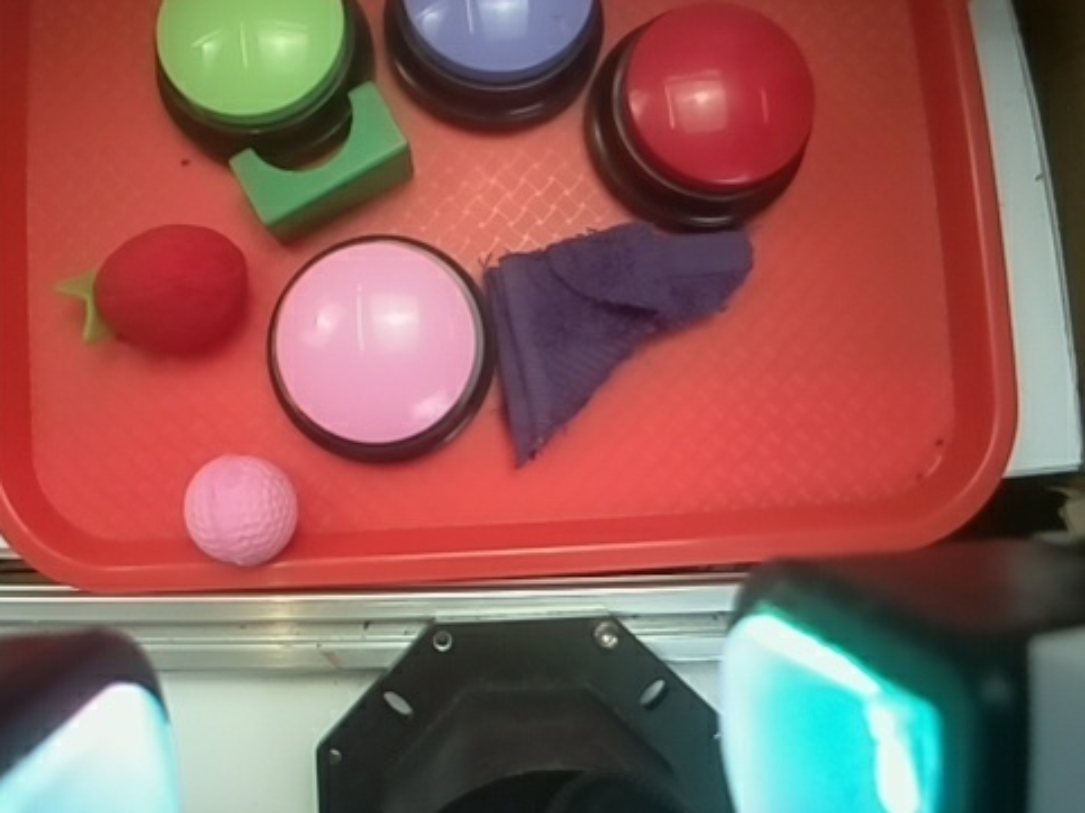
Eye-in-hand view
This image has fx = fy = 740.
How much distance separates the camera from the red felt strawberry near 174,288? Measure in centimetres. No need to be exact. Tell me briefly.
Looking through the camera, the red felt strawberry near 174,288 is about 26 cm away.
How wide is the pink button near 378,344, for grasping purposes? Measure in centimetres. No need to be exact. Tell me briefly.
Width-wise, the pink button near 378,344 comes in at 8 cm.
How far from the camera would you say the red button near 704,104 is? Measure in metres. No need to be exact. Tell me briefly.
Seen from the camera, the red button near 704,104 lies at a depth of 0.27 m.
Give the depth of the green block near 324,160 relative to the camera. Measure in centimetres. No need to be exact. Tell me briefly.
The camera sees the green block near 324,160 at a depth of 28 cm.
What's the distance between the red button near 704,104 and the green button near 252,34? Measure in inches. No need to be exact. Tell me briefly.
Going straight from the red button near 704,104 to the green button near 252,34 covers 7 in.
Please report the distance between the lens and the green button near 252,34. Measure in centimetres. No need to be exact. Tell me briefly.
Looking through the camera, the green button near 252,34 is about 26 cm away.
